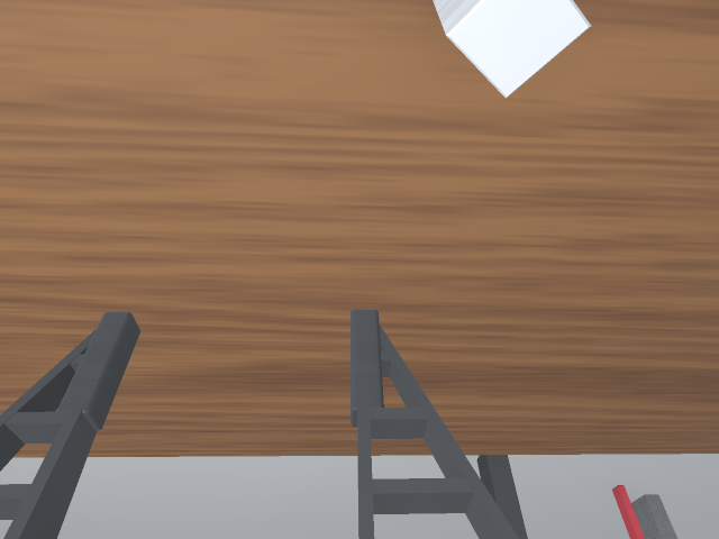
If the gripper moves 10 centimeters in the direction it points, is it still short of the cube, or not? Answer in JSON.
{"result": false}
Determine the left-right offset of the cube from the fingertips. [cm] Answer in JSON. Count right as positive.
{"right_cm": 8.0}
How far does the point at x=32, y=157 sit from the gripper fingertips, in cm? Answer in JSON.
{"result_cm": 14.3}
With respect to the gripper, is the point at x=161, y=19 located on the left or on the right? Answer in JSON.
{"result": "left"}
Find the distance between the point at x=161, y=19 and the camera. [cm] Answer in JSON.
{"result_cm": 16.9}
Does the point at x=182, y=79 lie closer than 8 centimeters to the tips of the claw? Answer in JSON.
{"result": false}
